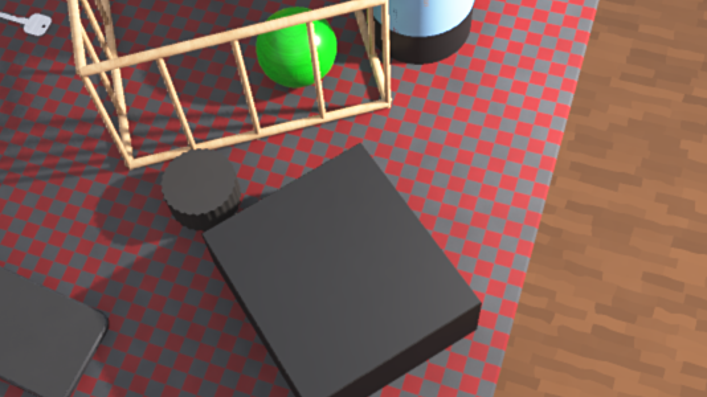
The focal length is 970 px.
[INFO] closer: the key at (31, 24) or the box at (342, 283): box
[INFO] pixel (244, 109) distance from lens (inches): 32
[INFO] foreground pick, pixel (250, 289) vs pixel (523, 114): pixel (250, 289)
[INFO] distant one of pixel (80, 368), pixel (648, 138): pixel (648, 138)
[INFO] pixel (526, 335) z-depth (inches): 57
